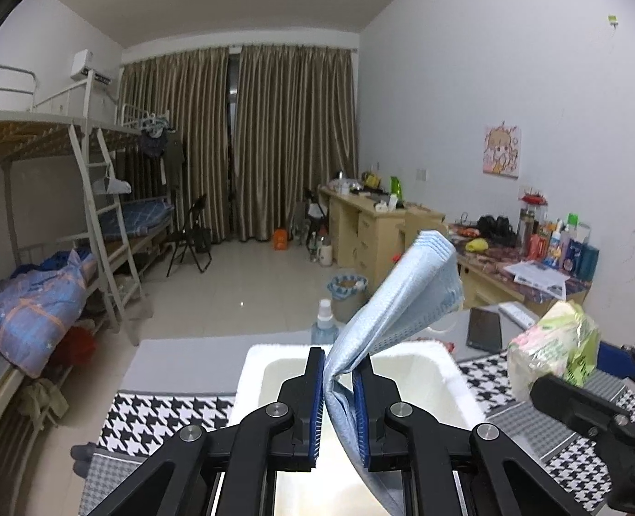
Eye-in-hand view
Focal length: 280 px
What's the depth to point [235, 182], in m? Just the number. -> 3.53
Point [566, 293] and point [270, 73]: which one is nearer to the camera? -> point [566, 293]
Camera-to-point [179, 156] range, in m? Just the number. -> 3.10
Is it point [119, 262] or point [141, 233] that's closer to the camera? -> point [119, 262]
Estimate how far from the lens point [281, 272] is. Measure in m. Just the number. -> 2.75
What is the distance between point [119, 262] and point [235, 182], measured point to point, in m? Just the number. -> 2.12
Distance between point [566, 293] and point [179, 156] please
Measure in m. Just the number. -> 3.80
